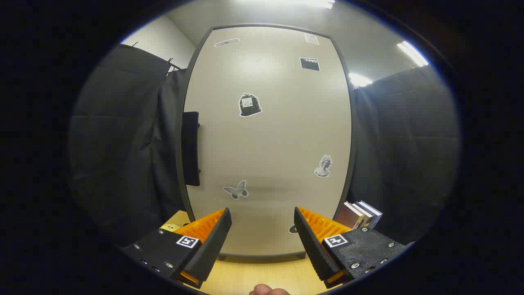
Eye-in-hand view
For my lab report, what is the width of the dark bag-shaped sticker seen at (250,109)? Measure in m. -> about 0.036 m
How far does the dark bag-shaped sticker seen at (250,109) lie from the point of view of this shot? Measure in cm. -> about 22.4 cm
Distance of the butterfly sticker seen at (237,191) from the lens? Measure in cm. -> about 24.8 cm
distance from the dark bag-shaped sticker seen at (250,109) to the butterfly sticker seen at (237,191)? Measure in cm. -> about 17.9 cm
